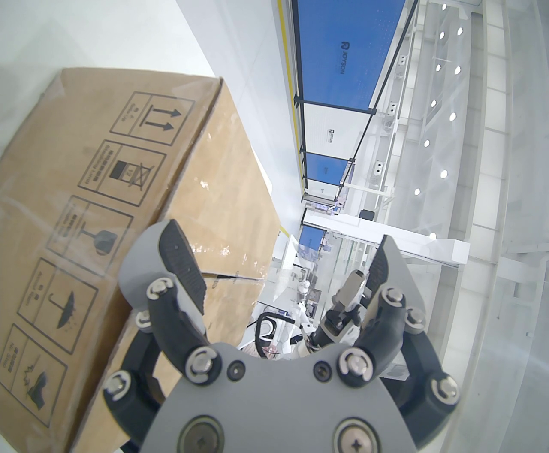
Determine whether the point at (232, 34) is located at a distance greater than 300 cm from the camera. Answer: No
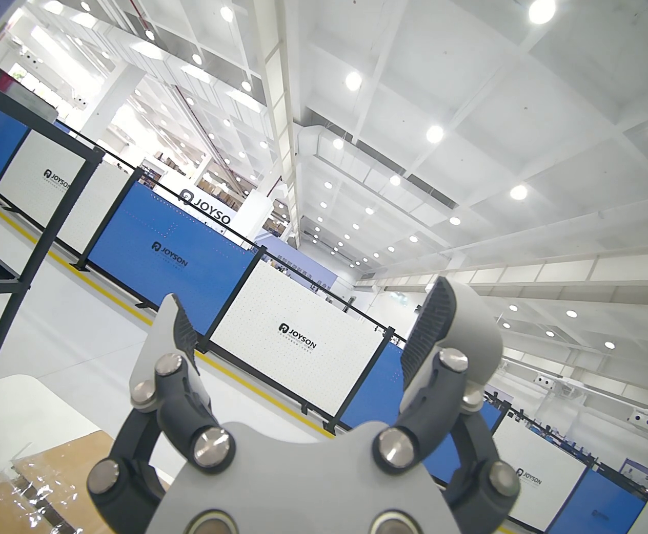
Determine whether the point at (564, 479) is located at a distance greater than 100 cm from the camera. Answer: Yes
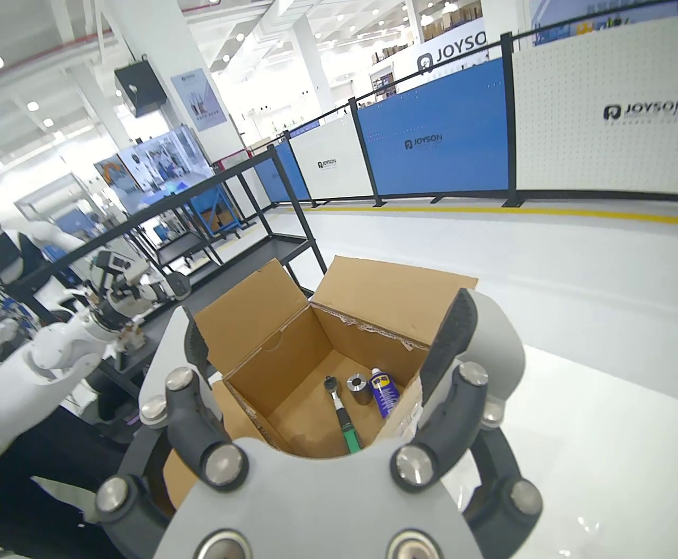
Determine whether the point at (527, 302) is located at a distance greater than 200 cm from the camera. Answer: No
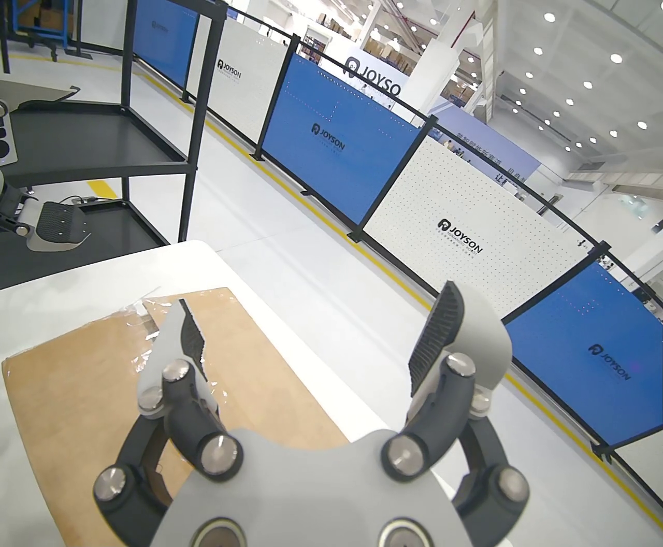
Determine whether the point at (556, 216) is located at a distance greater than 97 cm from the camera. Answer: Yes
